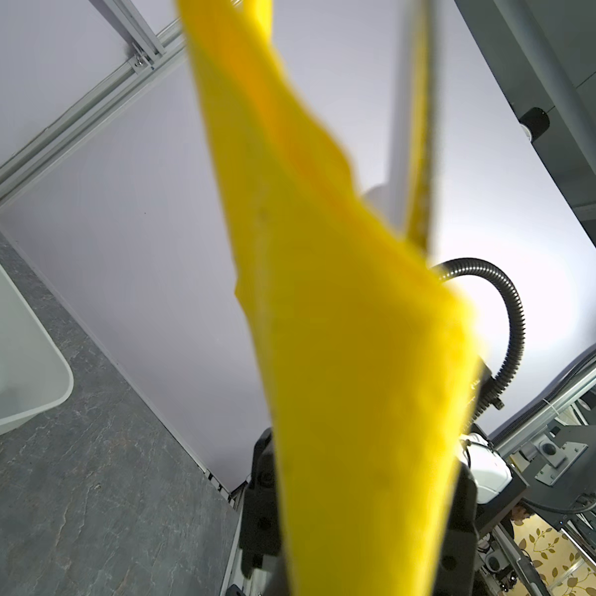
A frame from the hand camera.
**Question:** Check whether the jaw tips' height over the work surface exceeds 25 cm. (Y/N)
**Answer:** Y.

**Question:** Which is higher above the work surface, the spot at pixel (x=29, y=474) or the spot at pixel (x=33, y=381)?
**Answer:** The spot at pixel (x=33, y=381).

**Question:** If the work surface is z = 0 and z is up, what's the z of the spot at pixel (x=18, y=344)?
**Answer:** 3.5 cm.

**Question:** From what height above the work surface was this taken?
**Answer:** 39.0 cm.

